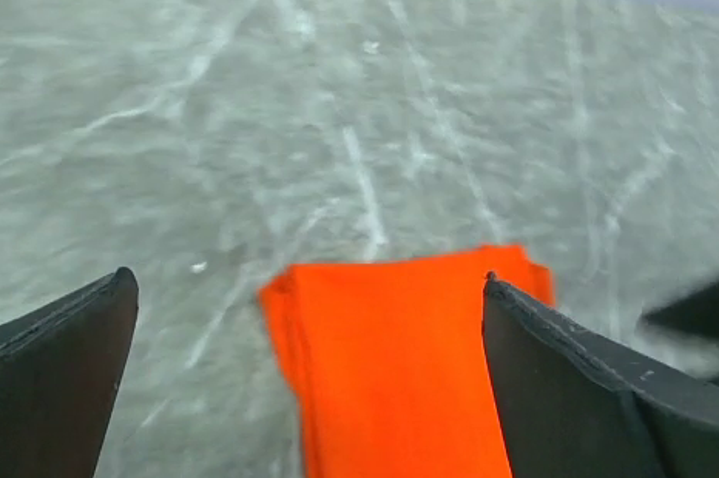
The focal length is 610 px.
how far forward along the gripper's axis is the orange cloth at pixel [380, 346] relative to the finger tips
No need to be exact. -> approximately 13 cm
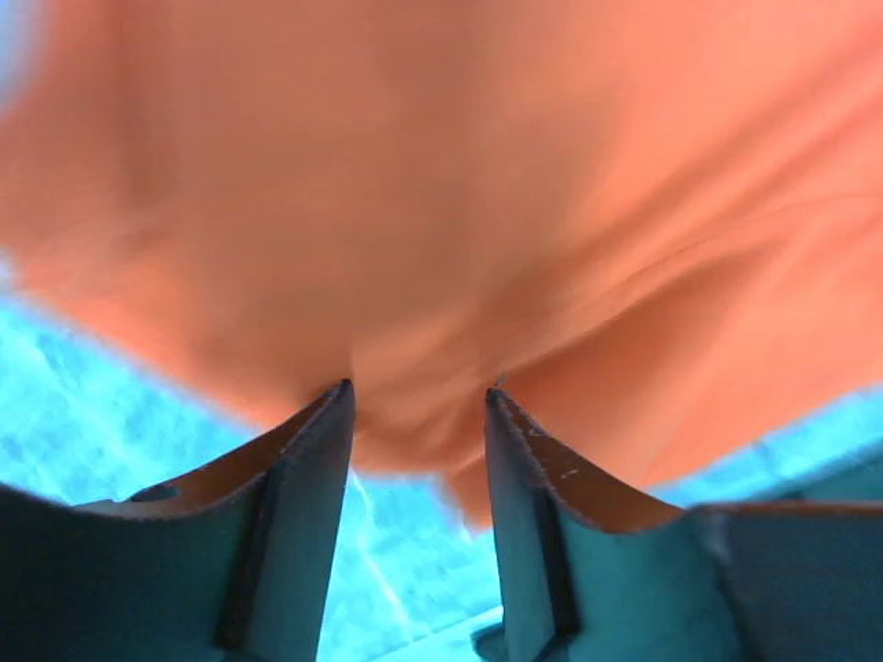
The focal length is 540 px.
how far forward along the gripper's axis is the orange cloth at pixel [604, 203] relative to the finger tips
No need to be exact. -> approximately 3 cm
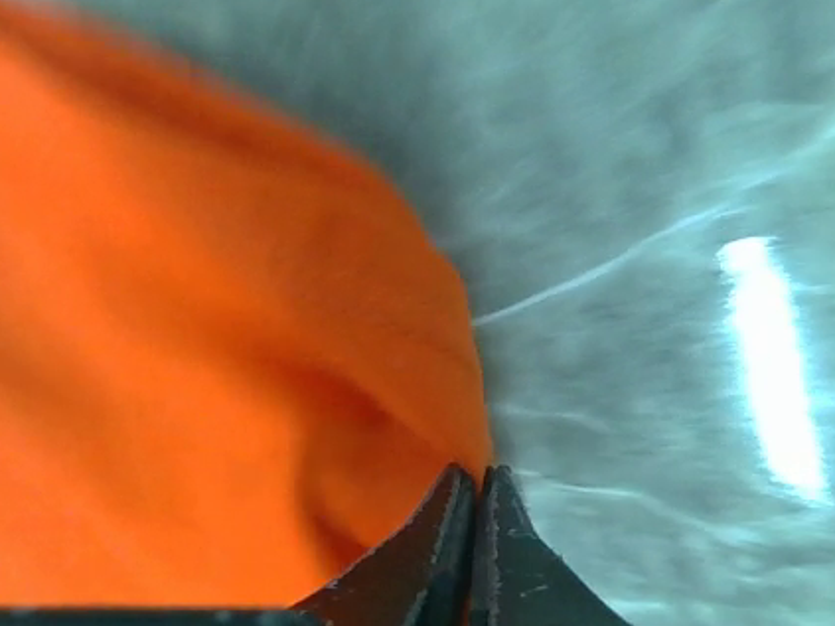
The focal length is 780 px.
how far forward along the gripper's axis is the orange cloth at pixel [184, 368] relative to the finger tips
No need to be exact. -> approximately 3 cm
